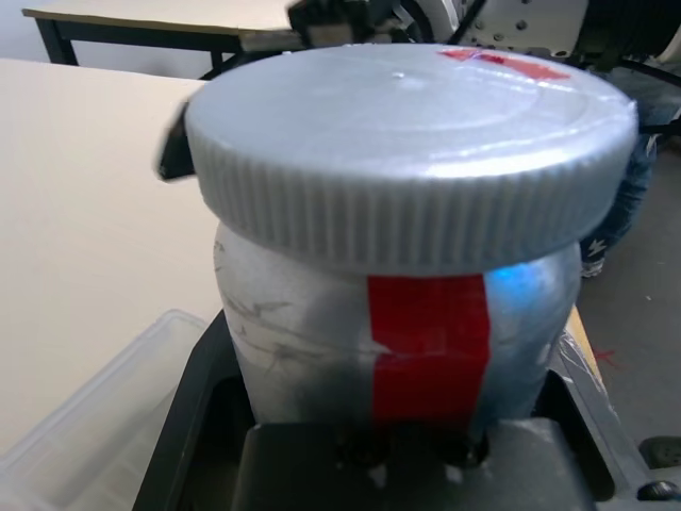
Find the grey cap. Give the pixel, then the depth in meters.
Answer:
[414,137], 0.052 meters

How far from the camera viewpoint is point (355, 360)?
59 mm

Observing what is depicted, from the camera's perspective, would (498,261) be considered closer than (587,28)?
Yes

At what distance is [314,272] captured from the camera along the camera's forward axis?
2.27 inches

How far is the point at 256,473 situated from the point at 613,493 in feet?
0.175

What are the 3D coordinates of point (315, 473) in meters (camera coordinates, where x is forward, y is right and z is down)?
(0.057, -0.004, 0.029)

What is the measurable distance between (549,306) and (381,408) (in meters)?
0.029

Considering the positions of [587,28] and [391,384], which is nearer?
[391,384]

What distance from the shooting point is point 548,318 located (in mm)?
62

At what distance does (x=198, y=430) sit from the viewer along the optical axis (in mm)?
70

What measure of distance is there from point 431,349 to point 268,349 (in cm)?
2.5

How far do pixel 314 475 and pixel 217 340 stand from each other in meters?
0.041

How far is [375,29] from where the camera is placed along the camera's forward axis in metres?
0.182

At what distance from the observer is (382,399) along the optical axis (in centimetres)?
6.2

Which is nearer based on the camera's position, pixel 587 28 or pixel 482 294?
pixel 482 294

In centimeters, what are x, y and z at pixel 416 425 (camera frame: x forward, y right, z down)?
(6.1, 1.1, 2.5)

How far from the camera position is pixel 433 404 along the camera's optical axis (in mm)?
61

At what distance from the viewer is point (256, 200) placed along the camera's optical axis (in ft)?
0.171
